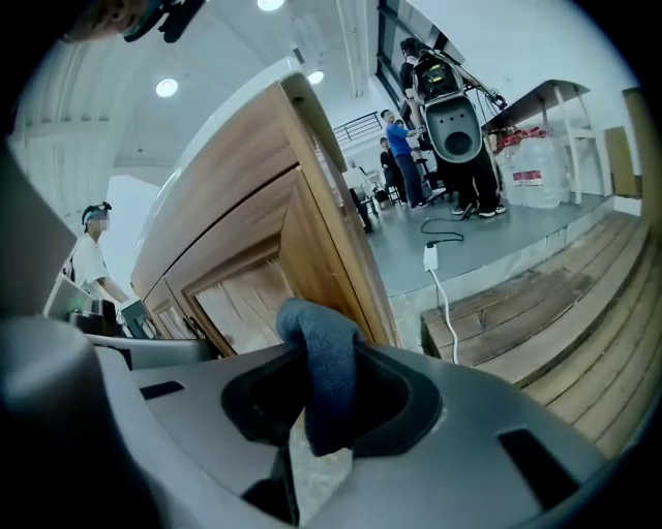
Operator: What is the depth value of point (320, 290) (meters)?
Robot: About 0.125 meters
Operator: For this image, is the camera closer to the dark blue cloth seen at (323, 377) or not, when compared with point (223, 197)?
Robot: Yep
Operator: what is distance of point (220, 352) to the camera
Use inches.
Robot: About 8.1 inches
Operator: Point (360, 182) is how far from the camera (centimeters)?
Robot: About 147.8 centimeters
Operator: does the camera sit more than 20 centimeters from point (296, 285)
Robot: Nope
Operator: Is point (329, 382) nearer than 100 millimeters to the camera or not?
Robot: Yep
